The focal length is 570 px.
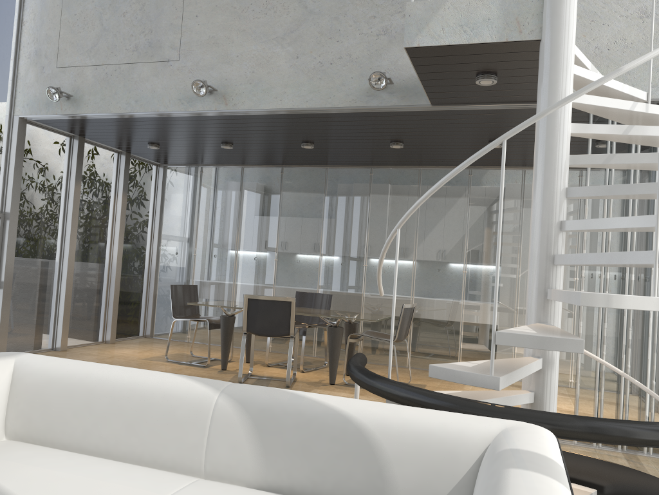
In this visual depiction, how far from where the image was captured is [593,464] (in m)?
4.14

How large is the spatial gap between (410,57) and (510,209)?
3960 mm

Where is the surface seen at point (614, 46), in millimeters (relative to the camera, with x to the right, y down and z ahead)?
(2241, -1579, 4482)

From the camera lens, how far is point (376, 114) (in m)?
5.30

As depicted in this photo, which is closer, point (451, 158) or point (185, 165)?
point (451, 158)

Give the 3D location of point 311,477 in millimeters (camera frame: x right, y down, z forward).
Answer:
(-65, 847, 2106)

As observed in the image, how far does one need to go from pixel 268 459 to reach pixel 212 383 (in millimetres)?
424

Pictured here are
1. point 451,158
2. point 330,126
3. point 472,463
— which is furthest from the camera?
point 451,158

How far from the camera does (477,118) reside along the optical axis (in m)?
5.20

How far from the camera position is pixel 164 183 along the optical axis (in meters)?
8.97

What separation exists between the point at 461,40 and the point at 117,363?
5130 millimetres

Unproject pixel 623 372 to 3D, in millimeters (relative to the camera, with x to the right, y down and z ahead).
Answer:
(2250, 952, 4362)

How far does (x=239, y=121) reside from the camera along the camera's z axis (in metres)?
5.90

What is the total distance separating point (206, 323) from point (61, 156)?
306 centimetres

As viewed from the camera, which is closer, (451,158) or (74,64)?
(74,64)

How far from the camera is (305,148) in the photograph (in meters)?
7.01

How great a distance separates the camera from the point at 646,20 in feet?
14.5

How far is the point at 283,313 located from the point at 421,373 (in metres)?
2.34

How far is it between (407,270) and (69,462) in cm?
582

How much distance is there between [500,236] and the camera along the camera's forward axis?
8.45ft

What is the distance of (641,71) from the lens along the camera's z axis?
4.41 metres

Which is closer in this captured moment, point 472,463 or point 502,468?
point 502,468

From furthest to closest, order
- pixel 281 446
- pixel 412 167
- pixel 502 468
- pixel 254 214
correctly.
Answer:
pixel 254 214, pixel 412 167, pixel 281 446, pixel 502 468
